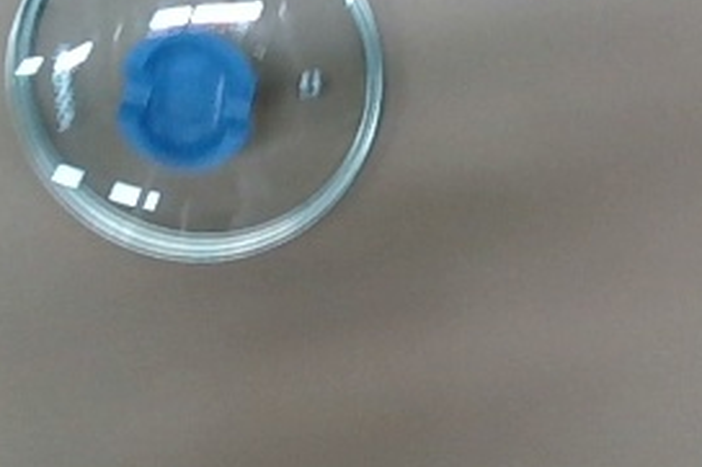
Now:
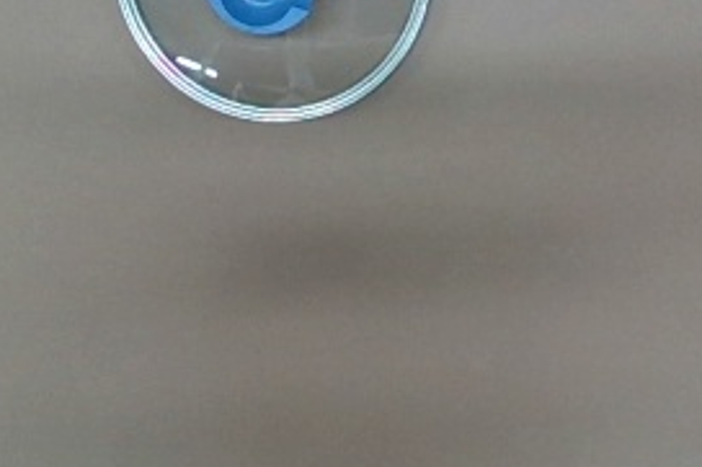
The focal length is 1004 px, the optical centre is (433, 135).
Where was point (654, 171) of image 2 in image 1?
[667, 224]
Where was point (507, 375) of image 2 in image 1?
out of view
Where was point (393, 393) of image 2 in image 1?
out of view
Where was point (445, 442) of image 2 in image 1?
out of view
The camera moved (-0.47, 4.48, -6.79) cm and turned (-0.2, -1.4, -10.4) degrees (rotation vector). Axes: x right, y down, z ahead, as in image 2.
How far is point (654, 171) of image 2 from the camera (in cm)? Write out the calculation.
Match in image 1: (667, 224)
Lens distortion: small
Corrected for the turn = (667, 224) rotated by (0.2, 1.4, 10.4) degrees = (673, 264)
Shift in y = 264 - 171 = 93 px
Pixels from centre = 264 - 135 = 129 px
Depth = (focal length · move down - pixels from centre · move ahead) / shift = (1004 · 4.48 - 129 · (-6.79)) / 93 = (4497.92 - (-875.91)) / 93 = 5373.83 / 93 = 57.8 cm
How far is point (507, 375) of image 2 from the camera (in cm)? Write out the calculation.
Match in image 1: out of view, so can't triangulate
Estimated depth ≈ 60.9 cm
